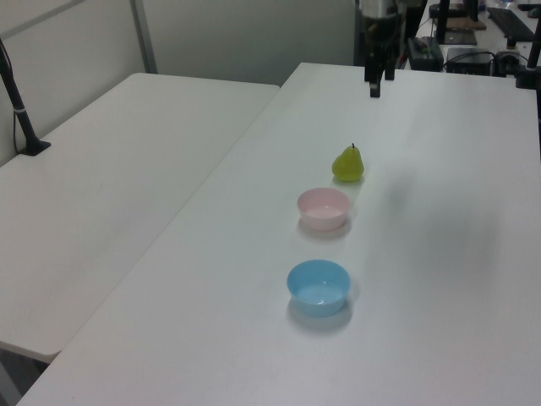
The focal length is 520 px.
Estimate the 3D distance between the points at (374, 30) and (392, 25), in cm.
3.6
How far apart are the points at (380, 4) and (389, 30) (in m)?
0.057
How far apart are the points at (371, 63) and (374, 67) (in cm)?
1.0
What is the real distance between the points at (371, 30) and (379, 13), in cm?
4.2
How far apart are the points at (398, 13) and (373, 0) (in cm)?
5.9
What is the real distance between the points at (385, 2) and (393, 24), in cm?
5.2
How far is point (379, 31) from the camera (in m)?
1.051
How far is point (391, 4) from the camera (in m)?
1.012
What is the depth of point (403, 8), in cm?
103.4
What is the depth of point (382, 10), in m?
1.018
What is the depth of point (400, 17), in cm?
106.2
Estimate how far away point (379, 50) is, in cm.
107.3
